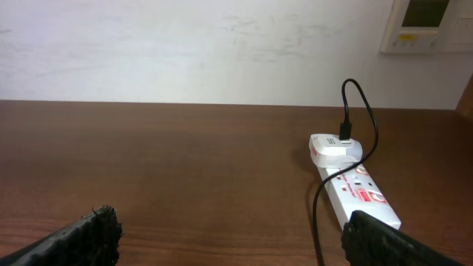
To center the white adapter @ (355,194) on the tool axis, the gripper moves 15.6 centimetres to the right and 13.0 centimetres down.
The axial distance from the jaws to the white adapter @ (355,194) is 17.6 centimetres.
